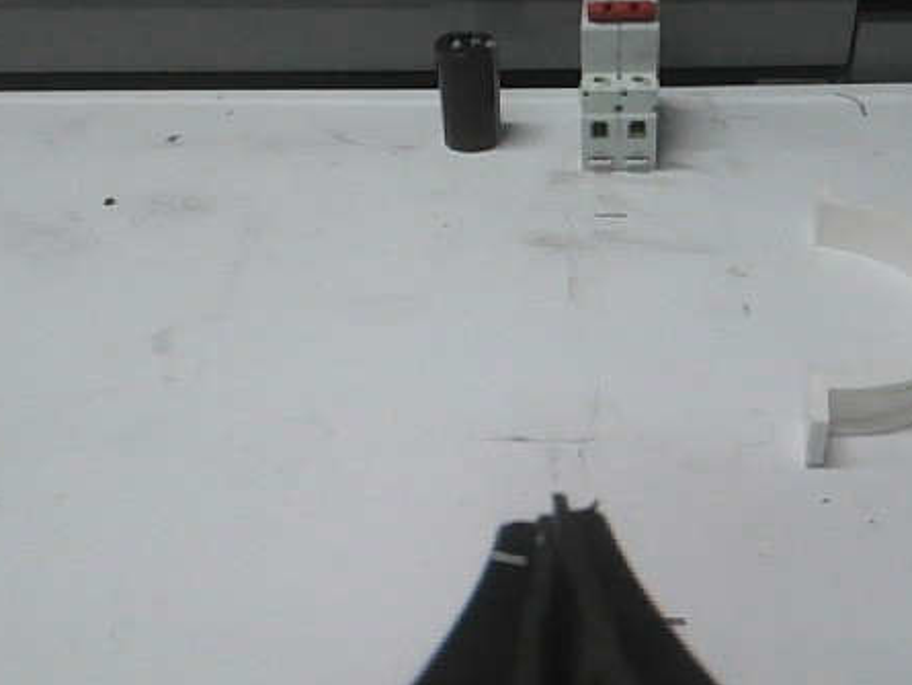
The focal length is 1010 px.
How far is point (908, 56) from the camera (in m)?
0.537
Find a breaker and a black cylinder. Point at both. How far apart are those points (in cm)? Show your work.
Breaker: pixel (622, 83), depth ≈ 45.5 cm
Black cylinder: pixel (468, 89), depth ≈ 47.9 cm
Difference across the image ≈ 7.1 cm
Depth difference = 47.9 − 45.5 = 2.4 cm
Straight-line distance = √(difference across the image² + depth difference²) = √(7.1² + 2.4²) = 7.5 cm
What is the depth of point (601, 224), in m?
0.442
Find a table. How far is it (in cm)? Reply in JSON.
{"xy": [259, 382], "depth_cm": 36.4}
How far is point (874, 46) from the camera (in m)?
0.535
